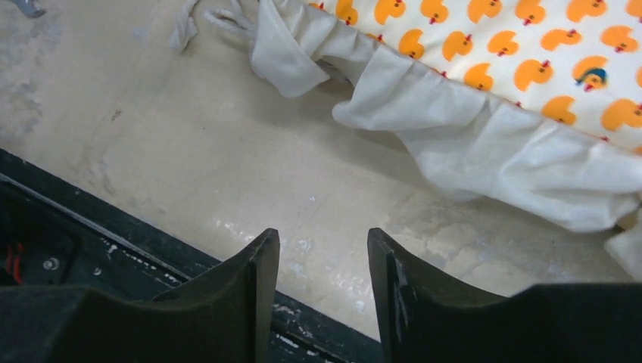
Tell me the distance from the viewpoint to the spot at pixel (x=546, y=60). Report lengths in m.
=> It's 0.157 m away.
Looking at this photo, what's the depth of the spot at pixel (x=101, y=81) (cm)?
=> Close to 35.2 cm.
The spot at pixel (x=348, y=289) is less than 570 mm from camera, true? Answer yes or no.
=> Yes.
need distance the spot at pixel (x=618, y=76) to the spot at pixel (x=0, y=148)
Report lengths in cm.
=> The distance is about 56.3 cm.
